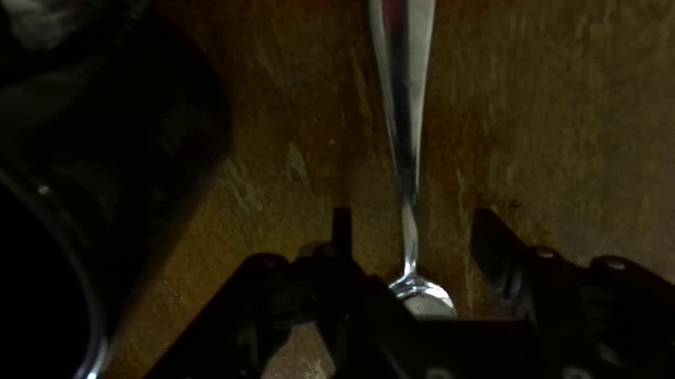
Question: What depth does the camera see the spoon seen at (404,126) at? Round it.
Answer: Roughly 6 inches.

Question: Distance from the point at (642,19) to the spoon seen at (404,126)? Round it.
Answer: Roughly 3 inches.

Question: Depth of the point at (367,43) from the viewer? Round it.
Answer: Roughly 5 inches.

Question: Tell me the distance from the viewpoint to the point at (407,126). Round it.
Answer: Roughly 6 inches.

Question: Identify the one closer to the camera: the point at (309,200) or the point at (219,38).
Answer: The point at (219,38).

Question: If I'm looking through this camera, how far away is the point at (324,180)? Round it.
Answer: Roughly 6 inches.

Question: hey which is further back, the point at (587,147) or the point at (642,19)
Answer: The point at (587,147).

